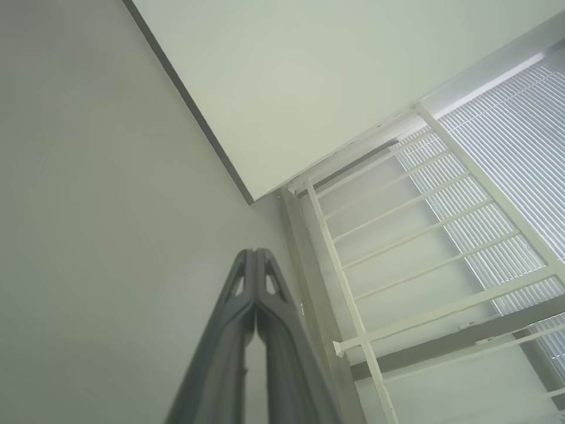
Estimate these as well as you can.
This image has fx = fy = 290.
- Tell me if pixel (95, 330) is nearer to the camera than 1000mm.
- yes
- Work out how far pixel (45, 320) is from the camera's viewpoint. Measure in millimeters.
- Its depth is about 493mm.
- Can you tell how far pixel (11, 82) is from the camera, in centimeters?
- Close to 66.3cm.
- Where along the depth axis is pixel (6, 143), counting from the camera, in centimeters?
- It's about 58.3cm away.
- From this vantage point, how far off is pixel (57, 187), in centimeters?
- 63.8cm from the camera.
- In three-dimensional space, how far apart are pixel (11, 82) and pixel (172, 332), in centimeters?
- The distance is about 77.1cm.
